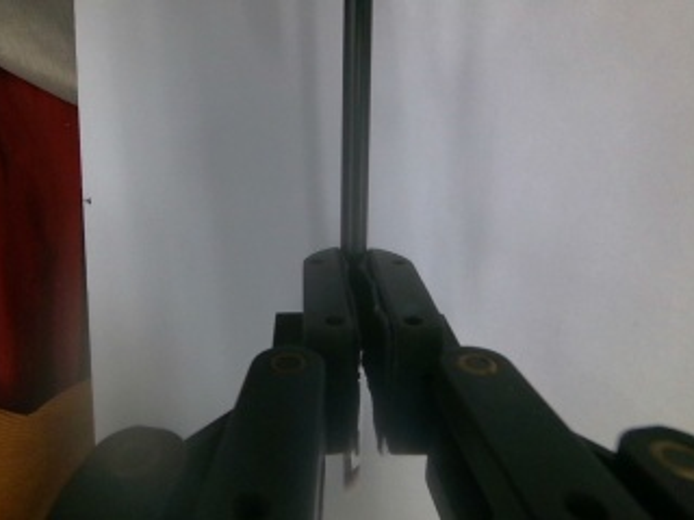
Which is at a greater distance from the camera, the rod at 354,131 or the spot at 189,27?
=> the spot at 189,27
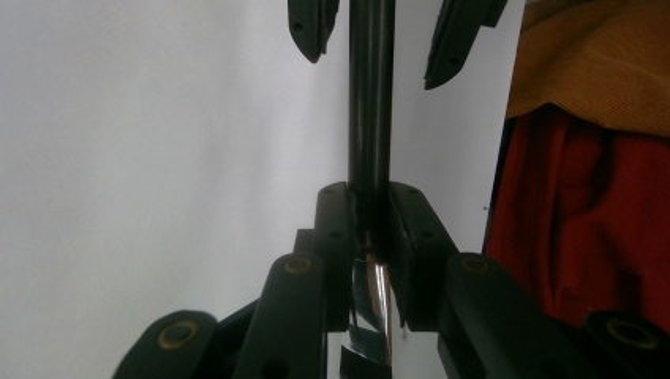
Which is at a greater distance from the camera, the spot at 470,285 or the spot at 63,127?
=> the spot at 63,127
